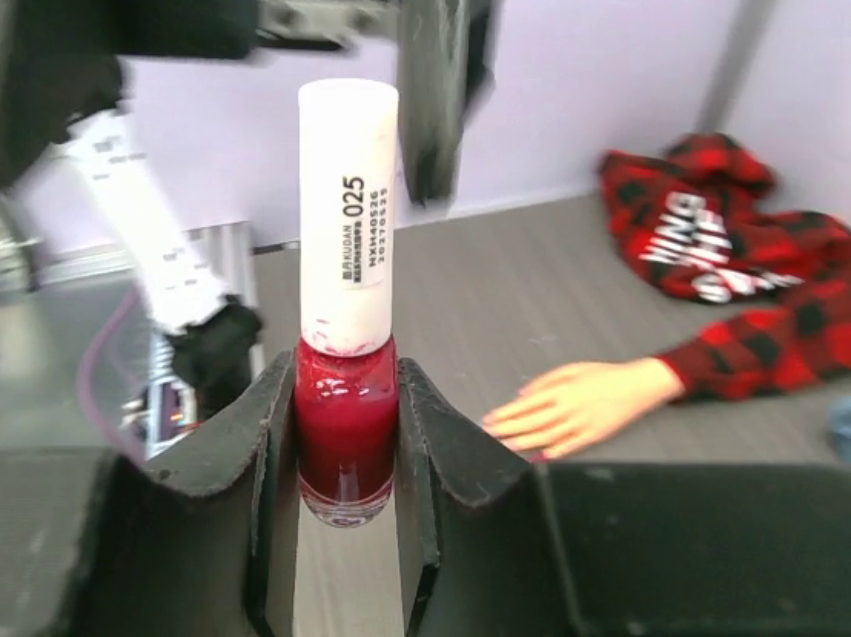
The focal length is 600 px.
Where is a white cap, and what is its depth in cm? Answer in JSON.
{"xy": [347, 114], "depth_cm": 8.4}
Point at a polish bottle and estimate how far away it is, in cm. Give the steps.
Location: (347, 352)
Edges: (302, 302), (391, 303)
Size in the image = sqrt((391 - 302)^2 + (303 - 302)^2) = 89 px
Actual size ≈ 1.5 cm
Depth = focal length * actual size / size in the image = 600 * 1.5 / 89 = 10.1 cm
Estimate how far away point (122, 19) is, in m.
0.154
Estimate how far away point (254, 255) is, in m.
0.860
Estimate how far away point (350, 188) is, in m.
0.090
